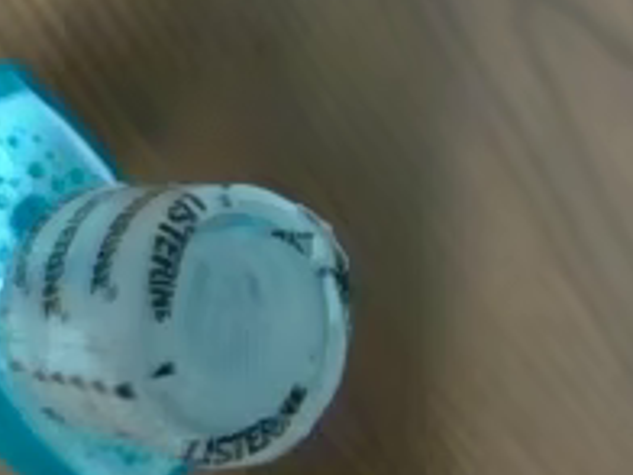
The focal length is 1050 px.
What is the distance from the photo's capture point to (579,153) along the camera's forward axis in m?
0.42

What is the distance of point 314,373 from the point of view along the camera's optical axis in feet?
0.40

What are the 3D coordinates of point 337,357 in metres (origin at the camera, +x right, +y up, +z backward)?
(0.002, -0.014, -0.124)

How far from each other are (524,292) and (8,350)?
29.0 cm

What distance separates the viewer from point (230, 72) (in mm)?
326

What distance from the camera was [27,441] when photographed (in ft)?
0.48

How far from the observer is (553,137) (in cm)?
41.4

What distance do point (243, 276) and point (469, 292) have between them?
10.97 inches

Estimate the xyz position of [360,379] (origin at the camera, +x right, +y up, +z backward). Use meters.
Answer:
(0.012, -0.046, -0.357)

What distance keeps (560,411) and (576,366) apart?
0.02 metres

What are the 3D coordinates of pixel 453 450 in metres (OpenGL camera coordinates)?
(0.044, -0.073, -0.383)

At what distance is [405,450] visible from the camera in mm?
369

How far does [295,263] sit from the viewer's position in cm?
12.0

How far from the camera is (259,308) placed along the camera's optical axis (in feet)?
0.38

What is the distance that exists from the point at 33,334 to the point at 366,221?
0.782 ft

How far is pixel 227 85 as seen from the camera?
1.066 feet

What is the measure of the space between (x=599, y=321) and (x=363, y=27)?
0.493 feet
